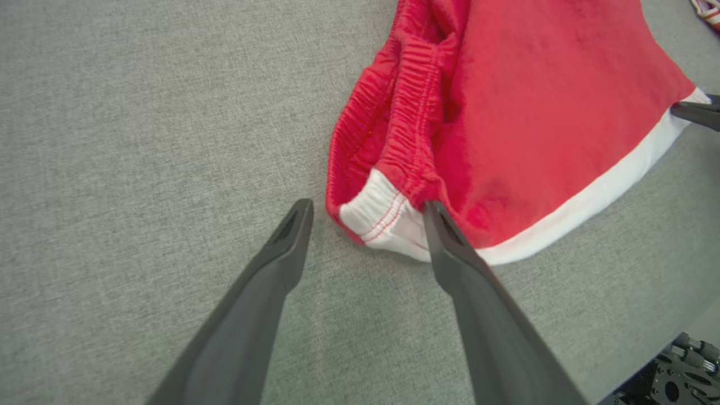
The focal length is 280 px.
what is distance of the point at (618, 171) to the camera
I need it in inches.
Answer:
approximately 6.3 inches
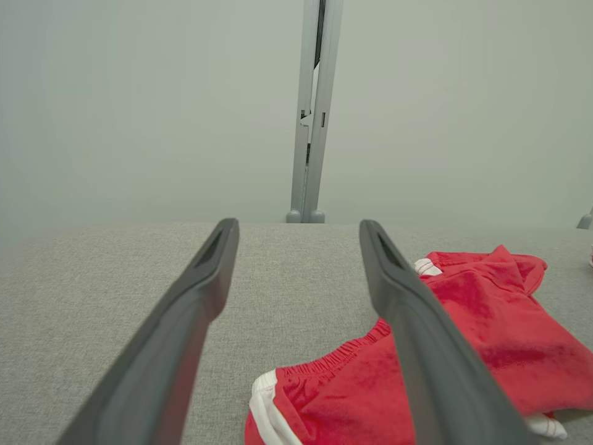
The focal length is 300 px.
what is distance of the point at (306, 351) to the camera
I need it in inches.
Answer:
approximately 10.4 inches
